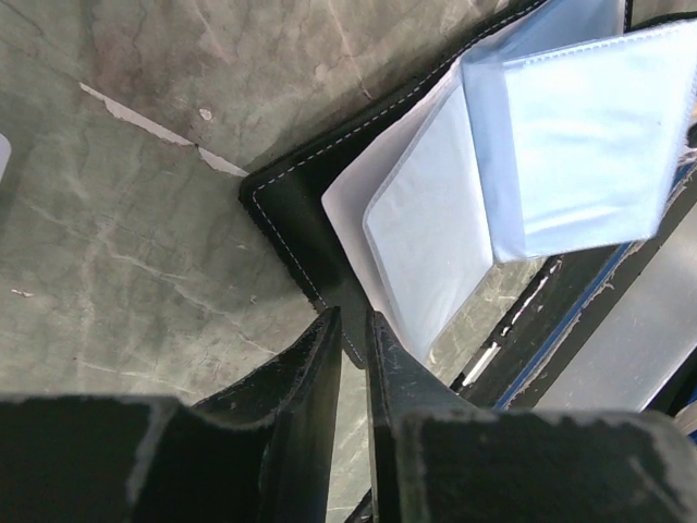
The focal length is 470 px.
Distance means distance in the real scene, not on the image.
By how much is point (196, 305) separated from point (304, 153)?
5.4 cm

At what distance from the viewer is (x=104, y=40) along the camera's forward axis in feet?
0.310

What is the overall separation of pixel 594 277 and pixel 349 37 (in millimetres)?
236

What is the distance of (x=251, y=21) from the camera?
4.20 inches

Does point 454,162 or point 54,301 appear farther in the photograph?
point 454,162

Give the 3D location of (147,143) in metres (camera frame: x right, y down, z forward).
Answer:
(-0.045, -0.027, 0.109)

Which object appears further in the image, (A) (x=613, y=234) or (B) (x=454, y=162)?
(A) (x=613, y=234)

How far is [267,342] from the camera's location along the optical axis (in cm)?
16.4

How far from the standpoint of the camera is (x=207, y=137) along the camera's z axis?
4.56 inches

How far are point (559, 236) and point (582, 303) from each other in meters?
0.143

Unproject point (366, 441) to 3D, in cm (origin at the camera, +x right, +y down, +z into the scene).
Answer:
(1.0, 9.3, 24.2)

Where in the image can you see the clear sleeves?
(576, 131)

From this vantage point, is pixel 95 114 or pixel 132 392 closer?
pixel 95 114

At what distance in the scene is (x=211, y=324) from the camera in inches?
5.75

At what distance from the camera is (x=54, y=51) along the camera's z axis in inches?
3.60

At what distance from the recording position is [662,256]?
33.9 cm

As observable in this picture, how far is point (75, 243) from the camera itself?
4.41 inches

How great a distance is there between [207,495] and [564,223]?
0.162 metres
